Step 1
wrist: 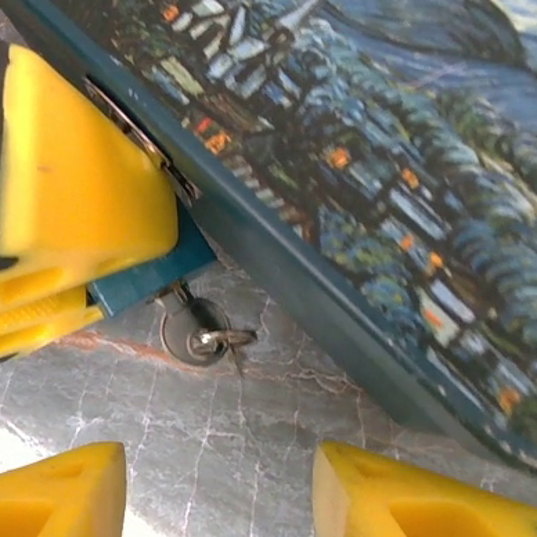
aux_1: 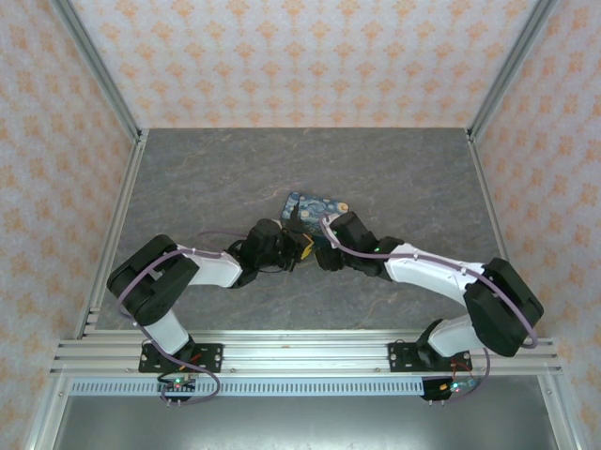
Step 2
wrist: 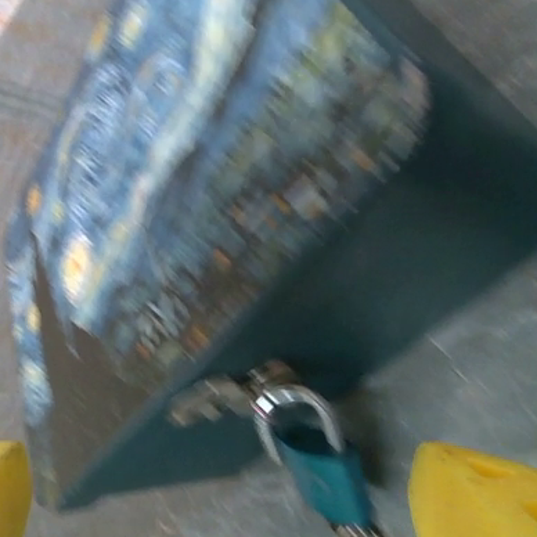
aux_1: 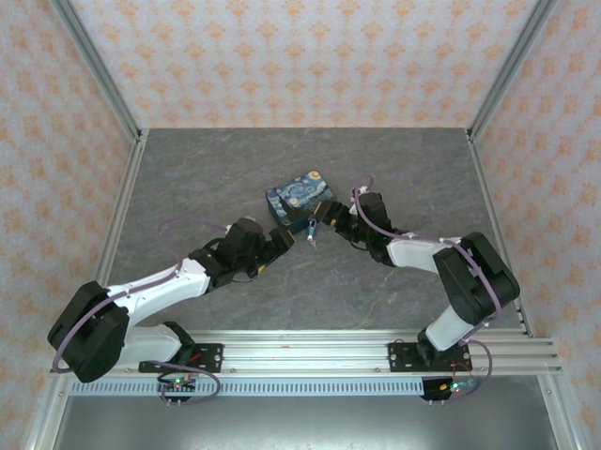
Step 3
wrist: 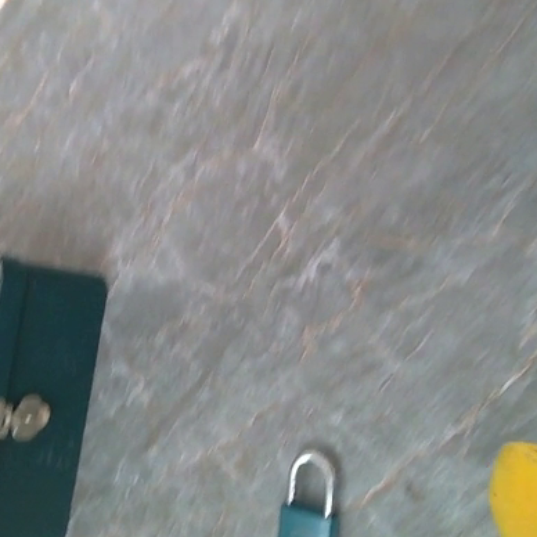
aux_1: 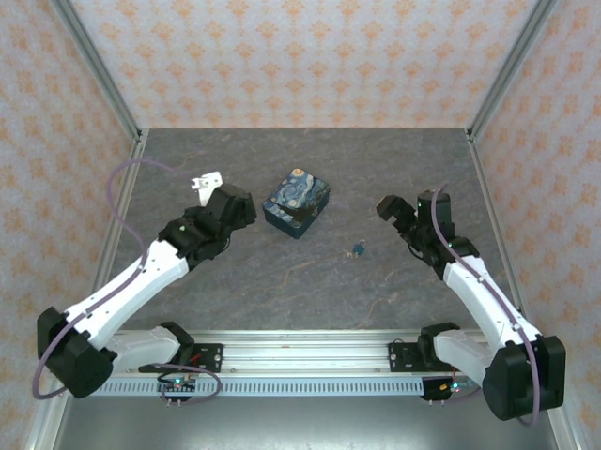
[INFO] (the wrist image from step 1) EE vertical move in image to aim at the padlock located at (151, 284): Up
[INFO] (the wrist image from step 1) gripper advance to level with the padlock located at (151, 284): 2.0 centimeters
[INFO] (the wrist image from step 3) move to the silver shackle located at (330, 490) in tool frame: Right: 4.7 centimeters, down: 11.5 centimeters, forward: 9.6 centimeters
